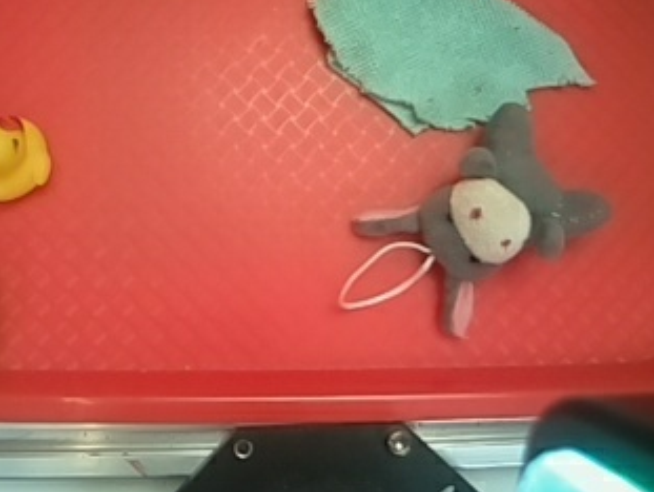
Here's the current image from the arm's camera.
Depth ordering question: the yellow duck near (x=5, y=156) in front of the spot at (x=598, y=55) relative to the camera? Answer: Yes
How much distance separates the camera from the spot at (x=528, y=36)? Answer: About 30 cm from the camera.
camera to the spot at (x=114, y=171) distance pls Answer: It's roughly 28 cm from the lens.
